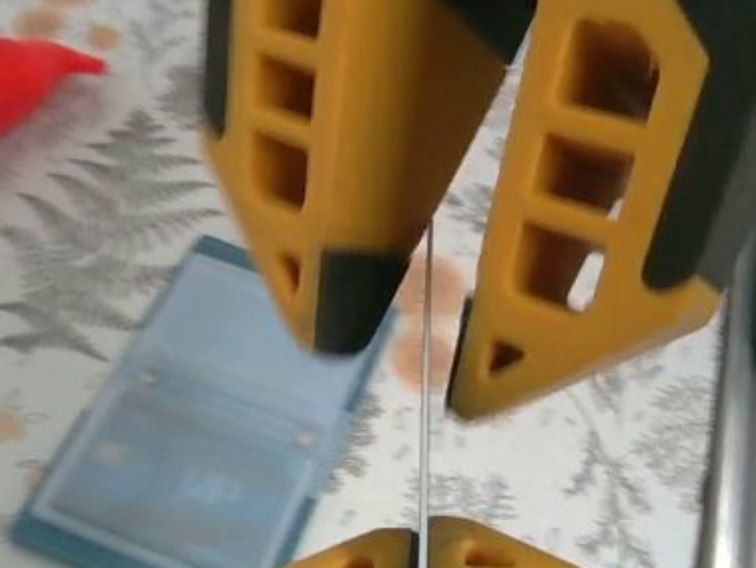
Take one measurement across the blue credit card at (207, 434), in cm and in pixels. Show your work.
Physical size ≈ 10.2 cm
Endpoints: (106, 385), (320, 490)
Apparent size = √((320 − 106)² + (490 − 385)²) = 238 px
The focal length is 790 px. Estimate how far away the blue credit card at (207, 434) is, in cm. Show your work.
Distance from the camera = focal length × physical size ÷ apparent size = 790 × 10.2 ÷ 238 = 33.9 cm
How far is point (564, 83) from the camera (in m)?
0.09
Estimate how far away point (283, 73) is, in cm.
11.2
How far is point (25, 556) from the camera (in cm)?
29.5
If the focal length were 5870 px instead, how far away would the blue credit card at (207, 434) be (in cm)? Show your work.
Distance from the camera = focal length × physical size ÷ apparent size = 5870 × 10.2 ÷ 238 = 251.6 cm
